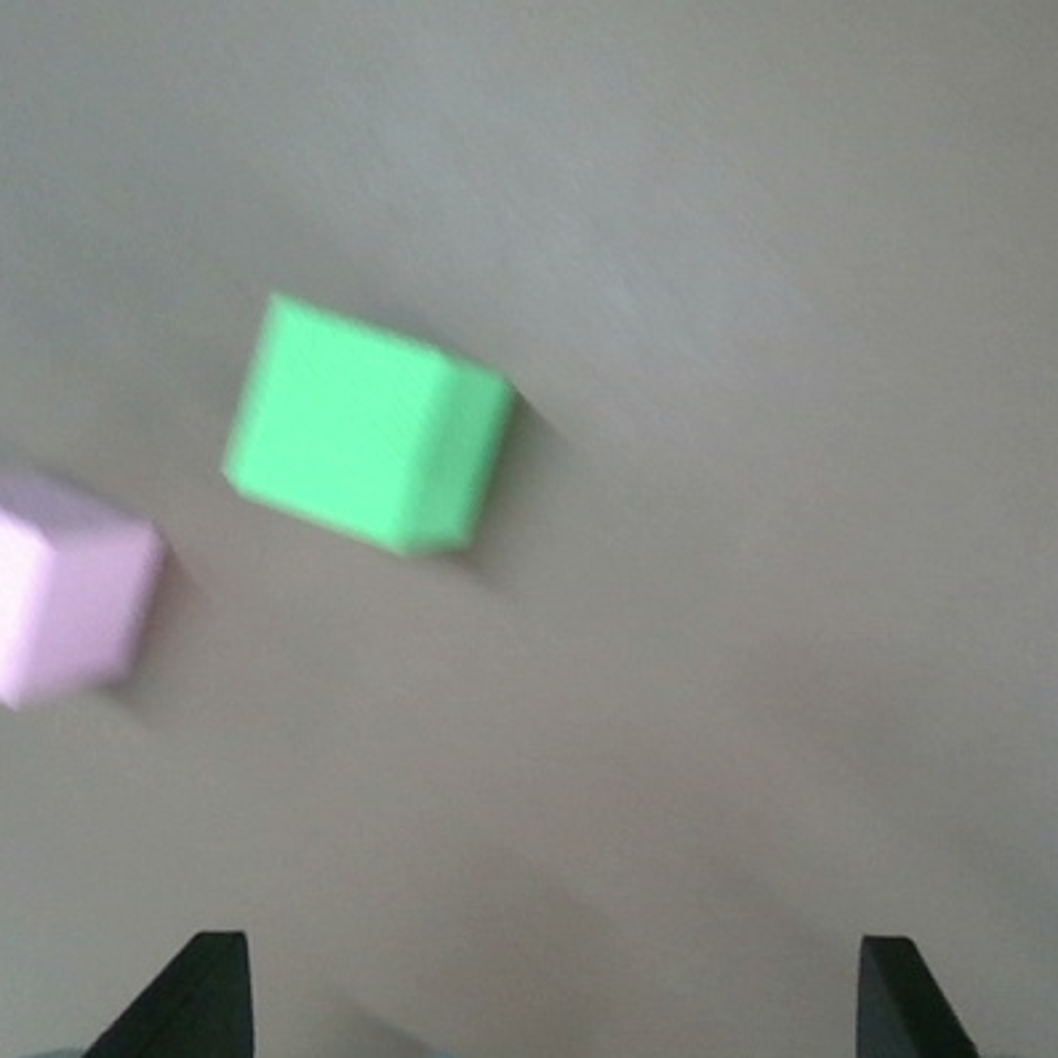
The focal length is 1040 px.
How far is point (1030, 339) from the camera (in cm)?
33.7
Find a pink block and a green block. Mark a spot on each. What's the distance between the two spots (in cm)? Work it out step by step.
Pink block: pixel (9, 579), depth: about 34.8 cm
Green block: pixel (371, 433), depth: about 31.9 cm
Offset across the image: about 13.8 cm
Depth offset = 34.8 - 31.9 = 2.9 cm
Distance = sqrt(offset across the image^2 + depth offset^2) = sqrt(13.8^2 + 2.9^2) = 14.1 cm
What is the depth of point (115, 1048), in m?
0.117
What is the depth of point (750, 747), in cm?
36.8
